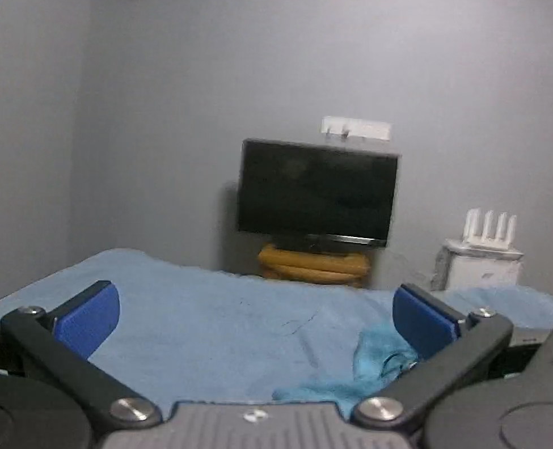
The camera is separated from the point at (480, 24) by 2.15 m.
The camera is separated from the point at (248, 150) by 2.25 m.
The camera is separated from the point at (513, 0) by 2.08 m.
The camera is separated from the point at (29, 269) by 2.38 m.
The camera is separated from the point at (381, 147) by 2.35 m.
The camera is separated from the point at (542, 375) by 0.07 m.
